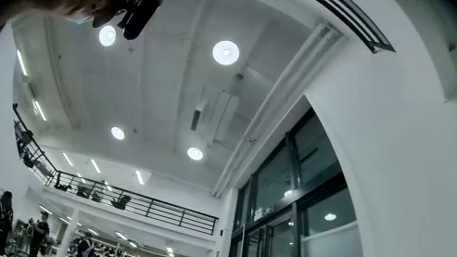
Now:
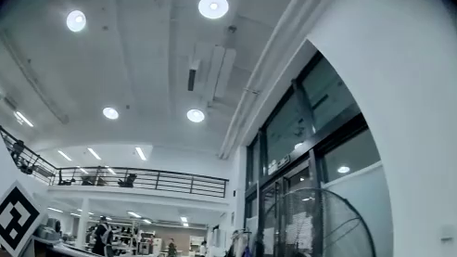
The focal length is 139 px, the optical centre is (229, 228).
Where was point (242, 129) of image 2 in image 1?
[236, 172]
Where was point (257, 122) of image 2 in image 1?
[250, 168]
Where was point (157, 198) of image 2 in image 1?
[146, 225]
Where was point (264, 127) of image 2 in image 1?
[256, 173]
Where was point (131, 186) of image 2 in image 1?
[123, 208]
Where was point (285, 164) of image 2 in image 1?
[269, 213]
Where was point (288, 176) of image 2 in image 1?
[272, 225]
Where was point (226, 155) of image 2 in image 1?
[219, 194]
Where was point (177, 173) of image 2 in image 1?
[170, 205]
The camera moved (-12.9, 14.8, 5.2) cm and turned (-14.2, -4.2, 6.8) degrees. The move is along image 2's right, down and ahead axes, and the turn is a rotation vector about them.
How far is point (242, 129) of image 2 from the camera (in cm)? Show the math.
Same point in image 1: (236, 172)
Lens distortion: too large to triangulate
Estimated depth ~ 375.2 cm
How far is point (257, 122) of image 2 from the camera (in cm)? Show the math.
Same point in image 1: (250, 168)
Lens distortion: too large to triangulate
Estimated depth ~ 322.6 cm
